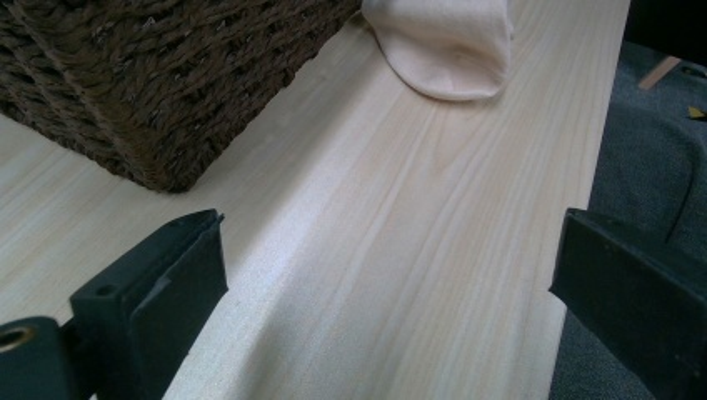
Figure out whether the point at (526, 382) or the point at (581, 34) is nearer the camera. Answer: The point at (526, 382) sits closer.
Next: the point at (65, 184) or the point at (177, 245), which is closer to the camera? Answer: The point at (177, 245) is closer to the camera.
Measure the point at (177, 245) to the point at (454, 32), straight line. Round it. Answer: Approximately 0.17 m.
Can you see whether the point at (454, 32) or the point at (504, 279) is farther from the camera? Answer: The point at (454, 32) lies farther out.
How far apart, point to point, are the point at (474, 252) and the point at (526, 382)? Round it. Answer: roughly 0.05 m
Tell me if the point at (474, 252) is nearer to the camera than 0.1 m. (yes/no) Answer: No
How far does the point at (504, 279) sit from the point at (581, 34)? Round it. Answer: That's roughly 0.20 m.
